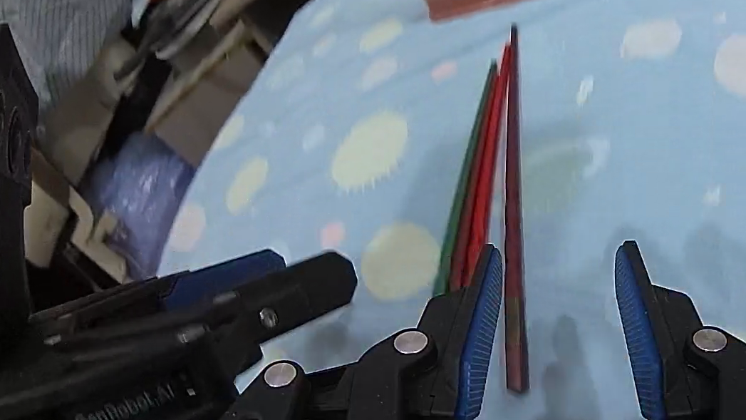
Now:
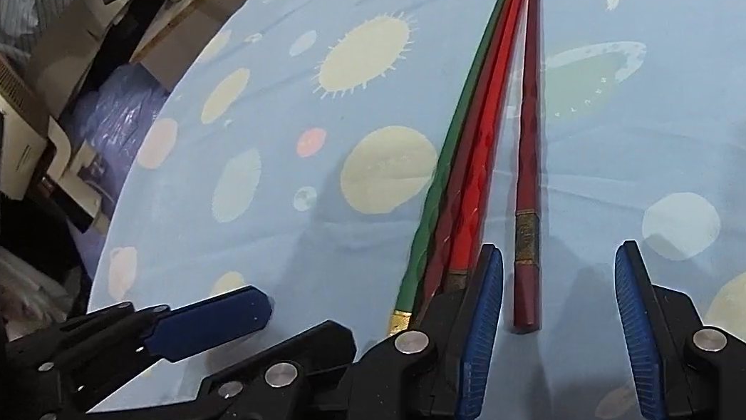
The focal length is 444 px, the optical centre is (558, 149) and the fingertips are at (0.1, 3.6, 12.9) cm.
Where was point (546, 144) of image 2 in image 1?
[527, 240]
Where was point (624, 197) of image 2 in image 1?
[595, 286]
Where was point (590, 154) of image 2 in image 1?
[565, 247]
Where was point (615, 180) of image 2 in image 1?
[585, 270]
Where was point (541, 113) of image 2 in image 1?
[521, 213]
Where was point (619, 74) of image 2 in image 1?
[587, 171]
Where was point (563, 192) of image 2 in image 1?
[543, 282]
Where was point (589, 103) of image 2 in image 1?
[562, 199]
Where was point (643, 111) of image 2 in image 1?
[607, 206]
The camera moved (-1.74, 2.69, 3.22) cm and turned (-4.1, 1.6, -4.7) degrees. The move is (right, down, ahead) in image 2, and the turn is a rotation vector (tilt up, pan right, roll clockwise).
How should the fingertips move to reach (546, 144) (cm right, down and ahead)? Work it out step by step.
Match in image 1: (527, 240)
Lens distortion: small
Without the rotation = (527, 240) rotated by (4.1, -1.6, 4.7) degrees = (509, 204)
Parallax in y = 204 - 144 = 60 px
Pixels from centre = 204 - 149 = 55 px
Depth = (focal length * move down - pixels from centre * move ahead) / parallax = (444 * 2.69 - 55 * 3.22) / 60 = (1194.36 - 177.1) / 60 = 1017.26 / 60 = 17.0 cm
Right of the camera = (x - centre x) * depth / focal length = (546 - 558) * 17.0 / 444 = -0.5 cm
Down from the camera = (y - centre y) * depth / focal length = (144 - 149) * 17.0 / 444 = -0.2 cm
Offset = (right, down, depth) - fingertips = (-0.5, -0.2, 17.0) - (0.1, 3.6, 12.9) = (-0.6, -3.8, 4.1) cm
Between the fingers? no
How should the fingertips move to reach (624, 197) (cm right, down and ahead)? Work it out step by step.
Match in image 1: (595, 286)
Lens distortion: small
Without the rotation = (595, 286) rotated by (4.1, -1.6, 4.7) degrees = (572, 254)
Parallax in y = 254 - 197 = 57 px
Pixels from centre = 254 - 149 = 105 px
Depth = (focal length * move down - pixels from centre * move ahead) / parallax = (444 * 2.69 - 105 * 3.22) / 57 = (1194.36 - 338.1) / 57 = 856.26 / 57 = 15.0 cm
Right of the camera = (x - centre x) * depth / focal length = (624 - 558) * 15.0 / 444 = 2.2 cm
Down from the camera = (y - centre y) * depth / focal length = (197 - 149) * 15.0 / 444 = 1.6 cm
Offset = (right, down, depth) - fingertips = (2.2, 1.6, 15.0) - (0.1, 3.6, 12.9) = (2.1, -2.0, 2.1) cm
Between the fingers? no
